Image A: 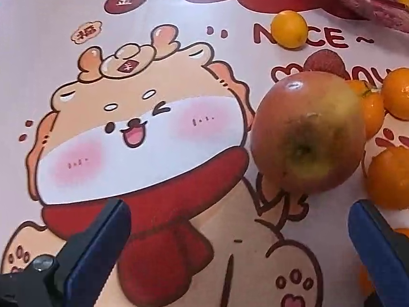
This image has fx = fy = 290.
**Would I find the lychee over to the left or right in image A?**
right

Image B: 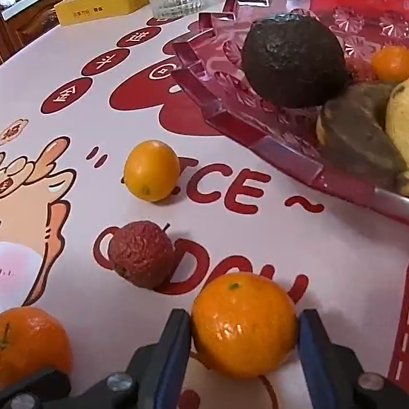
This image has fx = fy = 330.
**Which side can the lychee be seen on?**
left

